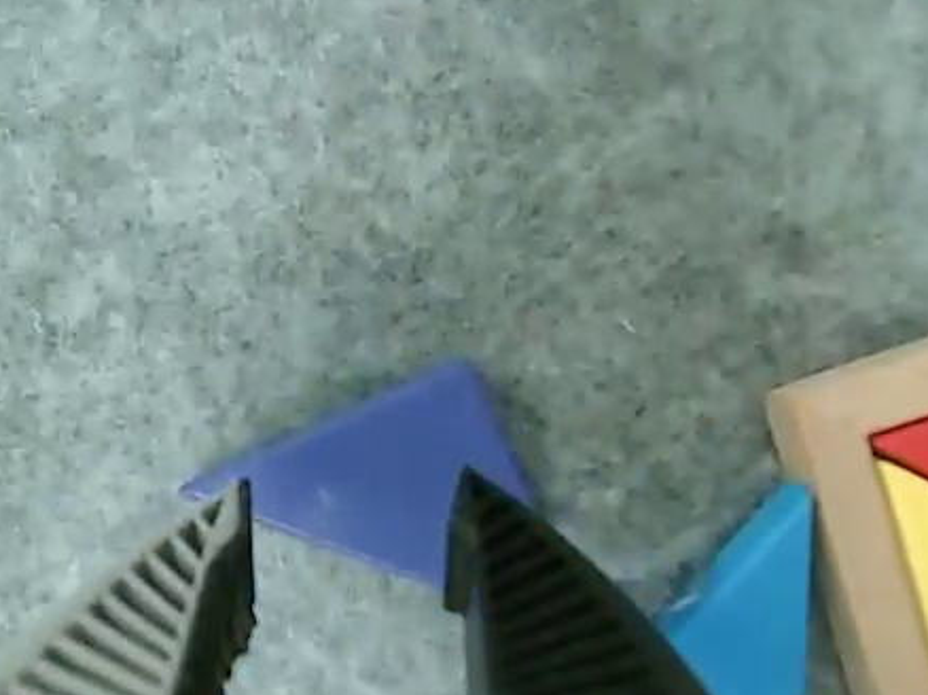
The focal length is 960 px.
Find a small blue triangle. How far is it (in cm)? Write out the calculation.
Pixel: (361, 484)
Edges: (325, 421), (394, 571)
Size in the image = √((394 - 325)² + (571 - 421)²) = 165 px
Real size ≈ 2.4 cm
Distance from the camera = focal length × real size / size in the image = 960 × 2.4 / 165 = 14.0 cm
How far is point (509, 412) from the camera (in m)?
0.149
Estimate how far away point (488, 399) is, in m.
0.149
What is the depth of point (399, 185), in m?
0.146
